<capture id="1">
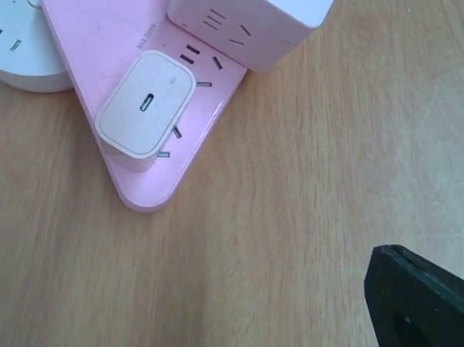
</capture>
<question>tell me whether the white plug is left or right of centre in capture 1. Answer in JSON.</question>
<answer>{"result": "left"}</answer>
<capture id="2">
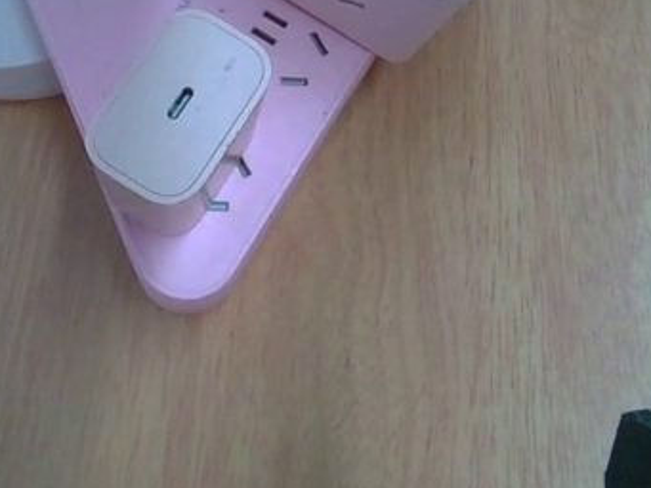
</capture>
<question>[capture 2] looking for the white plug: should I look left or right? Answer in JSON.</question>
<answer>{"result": "left"}</answer>
